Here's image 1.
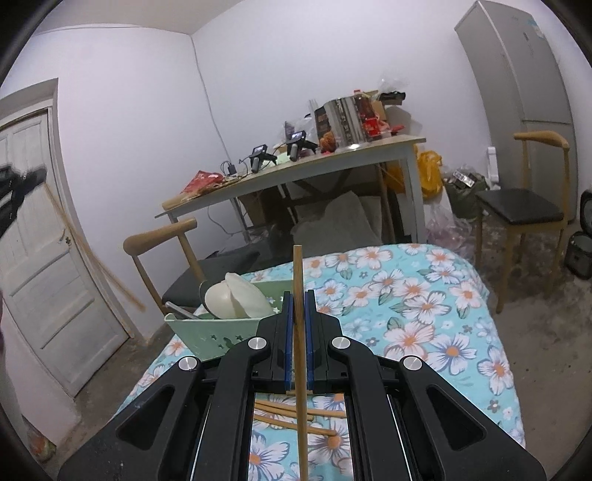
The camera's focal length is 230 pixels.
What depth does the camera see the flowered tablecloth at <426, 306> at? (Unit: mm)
297 millimetres, roughly.
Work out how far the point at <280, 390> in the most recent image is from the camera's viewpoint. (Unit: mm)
The point at <280, 390> in the most recent image sits about 65 millimetres away.
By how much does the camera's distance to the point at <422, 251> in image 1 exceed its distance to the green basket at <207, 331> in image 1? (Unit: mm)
205 millimetres, approximately.
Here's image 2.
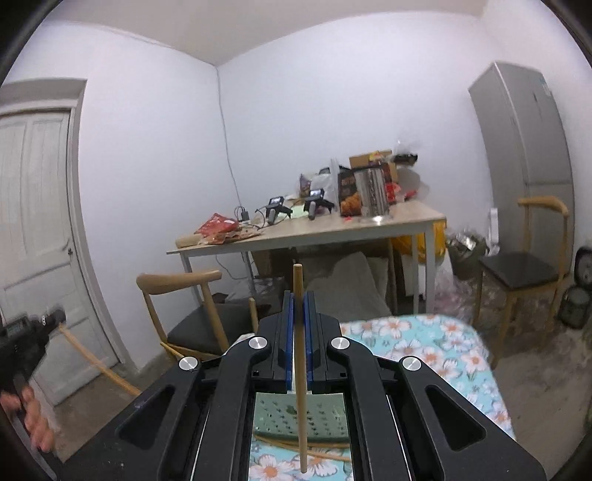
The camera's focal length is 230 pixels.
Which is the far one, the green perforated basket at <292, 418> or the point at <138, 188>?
The point at <138, 188> is deeper.
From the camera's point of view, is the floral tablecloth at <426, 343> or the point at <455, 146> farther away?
The more distant is the point at <455, 146>.
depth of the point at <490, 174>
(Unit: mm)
It's roughly 1435 millimetres from the lens.
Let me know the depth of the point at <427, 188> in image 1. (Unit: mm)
The camera is 1297 millimetres from the point at <427, 188> in image 1.
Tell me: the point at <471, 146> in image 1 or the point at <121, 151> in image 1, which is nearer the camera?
The point at <121, 151> in image 1 is closest.
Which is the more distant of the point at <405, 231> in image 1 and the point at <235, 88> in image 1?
The point at <235, 88> in image 1 sits farther back.
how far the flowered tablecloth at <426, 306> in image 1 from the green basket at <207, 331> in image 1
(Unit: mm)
It's about 299 millimetres.
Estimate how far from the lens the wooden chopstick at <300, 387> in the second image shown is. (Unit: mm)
It's roughly 112 millimetres from the lens.
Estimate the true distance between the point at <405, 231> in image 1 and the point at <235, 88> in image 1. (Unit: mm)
Just about 2045 millimetres.
